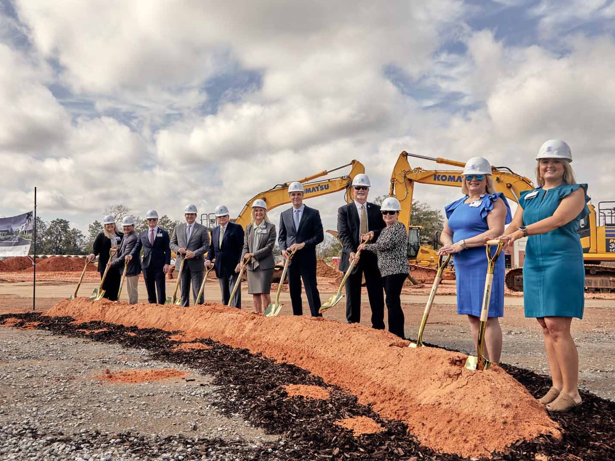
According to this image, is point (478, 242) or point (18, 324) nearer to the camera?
point (478, 242)

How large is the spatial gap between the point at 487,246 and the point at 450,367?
3.04 feet

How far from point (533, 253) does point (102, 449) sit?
3.10m

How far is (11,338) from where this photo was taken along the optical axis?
713 cm

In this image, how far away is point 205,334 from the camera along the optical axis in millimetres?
6709

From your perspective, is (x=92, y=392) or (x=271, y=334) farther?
(x=271, y=334)

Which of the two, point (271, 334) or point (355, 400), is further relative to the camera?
point (271, 334)

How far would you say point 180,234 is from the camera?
882 centimetres

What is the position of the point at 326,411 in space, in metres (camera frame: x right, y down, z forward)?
(0.14, 1.32, 3.52)

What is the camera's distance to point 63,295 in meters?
17.0

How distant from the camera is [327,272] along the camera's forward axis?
2453 cm

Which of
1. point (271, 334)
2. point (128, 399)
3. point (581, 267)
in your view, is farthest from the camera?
point (271, 334)

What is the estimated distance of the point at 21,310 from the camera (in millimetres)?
11420

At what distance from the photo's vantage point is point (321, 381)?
14.4ft

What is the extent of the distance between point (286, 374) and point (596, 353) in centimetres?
412

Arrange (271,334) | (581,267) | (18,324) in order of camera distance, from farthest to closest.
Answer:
(18,324), (271,334), (581,267)

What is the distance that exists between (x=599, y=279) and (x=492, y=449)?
15362 millimetres

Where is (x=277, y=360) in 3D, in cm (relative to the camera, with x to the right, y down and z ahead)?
(-33, 140, 522)

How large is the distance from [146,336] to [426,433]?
4.99m

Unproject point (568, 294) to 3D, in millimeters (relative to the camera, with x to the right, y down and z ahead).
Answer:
(1747, 430, 3241)

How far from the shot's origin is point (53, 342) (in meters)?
6.76

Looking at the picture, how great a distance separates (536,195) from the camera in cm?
349

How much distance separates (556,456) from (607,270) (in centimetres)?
1544
